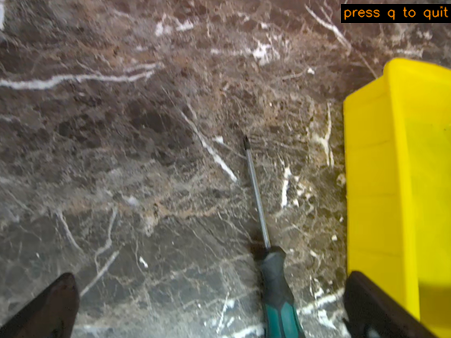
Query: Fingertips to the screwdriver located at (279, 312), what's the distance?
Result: ~16.1 cm.
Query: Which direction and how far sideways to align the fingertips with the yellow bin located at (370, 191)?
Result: Right by 14.8 cm.
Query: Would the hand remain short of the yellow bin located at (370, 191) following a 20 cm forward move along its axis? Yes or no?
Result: No.
